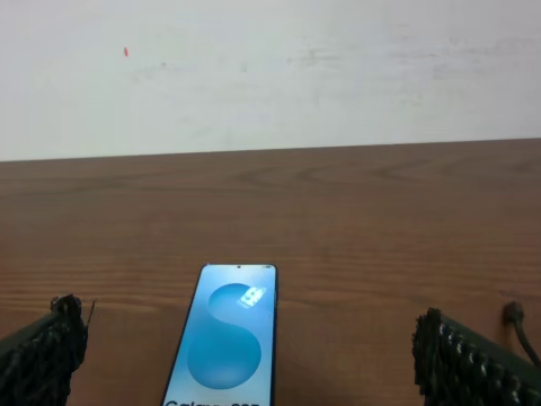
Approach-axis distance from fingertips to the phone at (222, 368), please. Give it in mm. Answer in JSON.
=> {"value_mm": 112}
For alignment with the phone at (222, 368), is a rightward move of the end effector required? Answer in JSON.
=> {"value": false}
